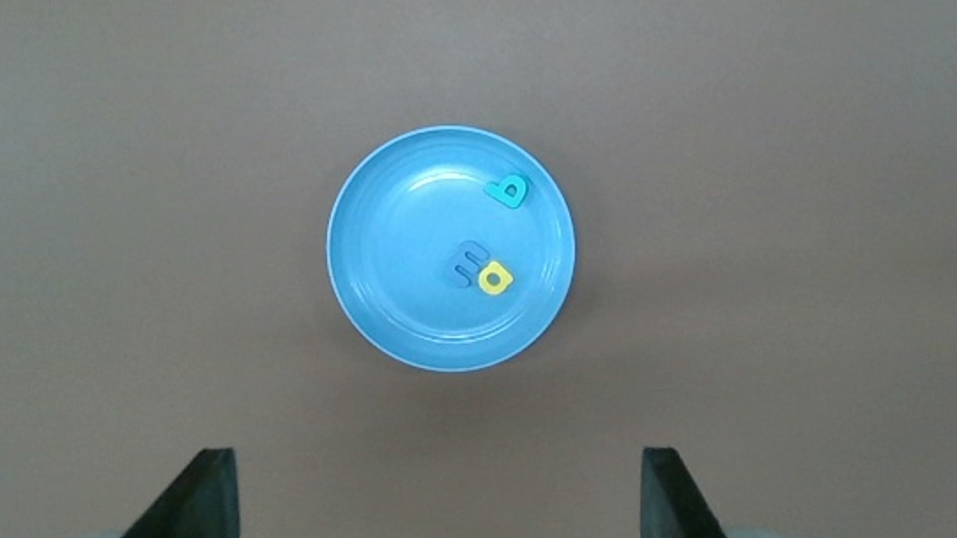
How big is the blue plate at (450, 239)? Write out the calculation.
Physical span ≈ 19.6 cm
Opposite edges: (328, 248), (574, 248)
Span in pixels = 574 - 328 = 246 px
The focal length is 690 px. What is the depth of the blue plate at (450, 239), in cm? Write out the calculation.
Distance = focal length * physical span / span in pixels = 690 * 19.6 / 246 = 55.0 cm
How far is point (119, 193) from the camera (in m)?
0.570
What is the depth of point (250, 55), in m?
0.559
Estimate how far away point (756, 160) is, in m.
0.560
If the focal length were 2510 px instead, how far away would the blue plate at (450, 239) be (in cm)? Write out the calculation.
Distance = focal length * physical span / span in pixels = 2510 * 19.6 / 246 = 200.0 cm
